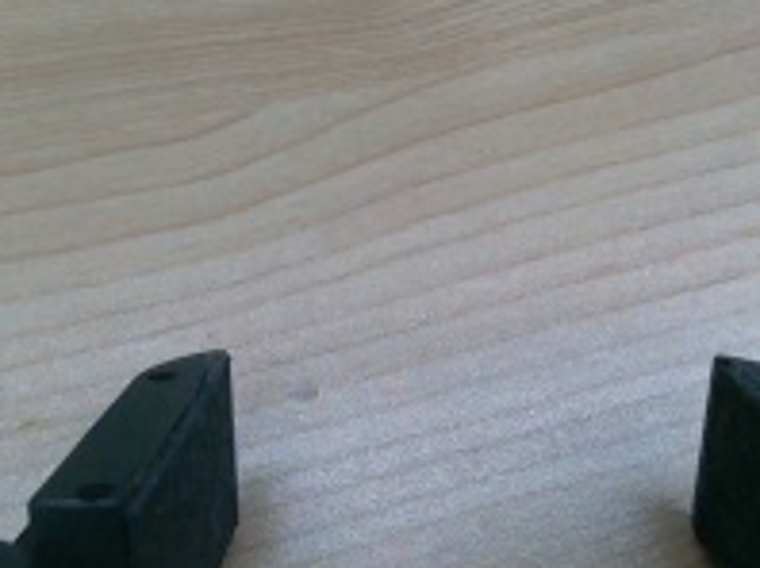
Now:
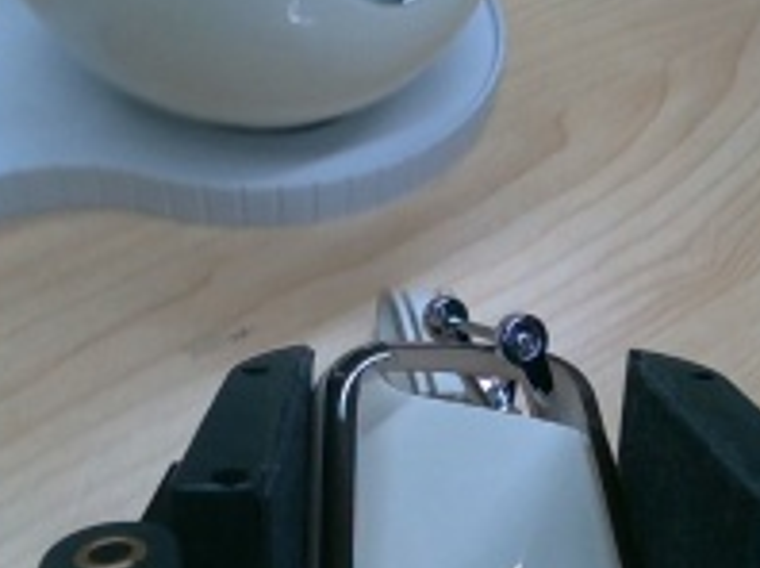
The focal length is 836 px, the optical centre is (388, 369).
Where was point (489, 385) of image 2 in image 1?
out of view
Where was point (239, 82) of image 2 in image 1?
out of view
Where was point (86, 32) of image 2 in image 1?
out of view
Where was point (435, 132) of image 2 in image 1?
out of view
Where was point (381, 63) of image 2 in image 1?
out of view
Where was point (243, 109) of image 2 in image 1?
out of view
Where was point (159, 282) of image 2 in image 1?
out of view
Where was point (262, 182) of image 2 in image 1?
out of view
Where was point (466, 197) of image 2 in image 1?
out of view
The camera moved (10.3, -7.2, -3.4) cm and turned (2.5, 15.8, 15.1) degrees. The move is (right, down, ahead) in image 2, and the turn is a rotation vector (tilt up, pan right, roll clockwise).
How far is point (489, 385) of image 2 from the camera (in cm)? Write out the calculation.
Match in image 1: out of view, so can't triangulate
Estimated depth ≈ 12.6 cm
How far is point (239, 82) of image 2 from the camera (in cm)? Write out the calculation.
Match in image 1: out of view, so can't triangulate
Estimated depth ≈ 19.6 cm
